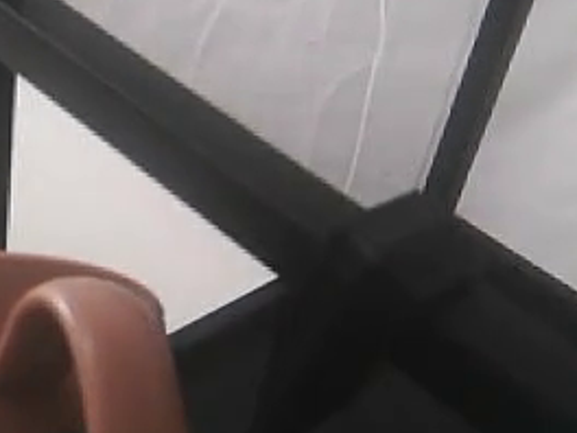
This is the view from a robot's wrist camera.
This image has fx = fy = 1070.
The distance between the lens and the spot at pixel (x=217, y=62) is 0.820 m.
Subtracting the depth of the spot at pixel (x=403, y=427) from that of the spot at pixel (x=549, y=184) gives 0.366 m.
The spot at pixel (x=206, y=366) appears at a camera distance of 0.328 m.
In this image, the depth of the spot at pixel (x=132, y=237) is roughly 0.646 m.
